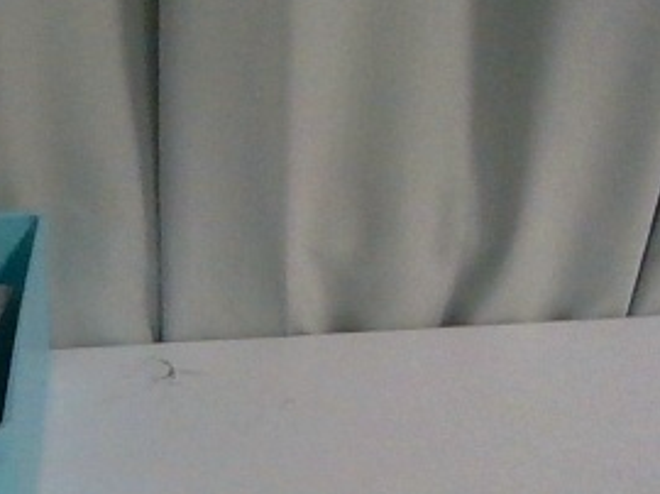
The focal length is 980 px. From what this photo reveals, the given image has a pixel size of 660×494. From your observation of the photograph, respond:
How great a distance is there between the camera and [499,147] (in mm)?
641

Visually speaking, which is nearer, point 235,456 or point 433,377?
point 235,456

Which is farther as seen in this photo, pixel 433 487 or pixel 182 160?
pixel 182 160

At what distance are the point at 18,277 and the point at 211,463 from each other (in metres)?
0.17

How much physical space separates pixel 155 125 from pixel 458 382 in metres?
0.25

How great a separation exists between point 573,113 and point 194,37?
0.778ft

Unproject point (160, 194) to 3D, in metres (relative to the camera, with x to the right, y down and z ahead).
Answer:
(-0.106, -0.032, 0.601)

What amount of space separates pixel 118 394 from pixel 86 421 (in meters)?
0.03

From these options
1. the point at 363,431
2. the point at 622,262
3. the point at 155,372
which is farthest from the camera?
the point at 622,262

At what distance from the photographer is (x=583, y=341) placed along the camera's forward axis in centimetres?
68.2

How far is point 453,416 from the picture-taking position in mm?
592

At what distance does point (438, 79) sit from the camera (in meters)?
0.61

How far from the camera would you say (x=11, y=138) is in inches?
21.95

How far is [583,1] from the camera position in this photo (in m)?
0.59

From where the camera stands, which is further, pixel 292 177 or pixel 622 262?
pixel 622 262

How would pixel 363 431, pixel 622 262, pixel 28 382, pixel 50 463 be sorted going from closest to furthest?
pixel 28 382 → pixel 50 463 → pixel 363 431 → pixel 622 262

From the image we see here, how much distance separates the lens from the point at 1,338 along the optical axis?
1.650ft

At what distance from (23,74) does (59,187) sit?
73 mm

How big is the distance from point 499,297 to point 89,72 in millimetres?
315

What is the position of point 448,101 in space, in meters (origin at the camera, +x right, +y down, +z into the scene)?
(0.070, -0.087, 0.620)

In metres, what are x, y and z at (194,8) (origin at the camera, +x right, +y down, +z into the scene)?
(-0.074, -0.128, 0.537)

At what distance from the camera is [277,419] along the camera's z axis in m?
0.58

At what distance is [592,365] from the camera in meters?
0.66
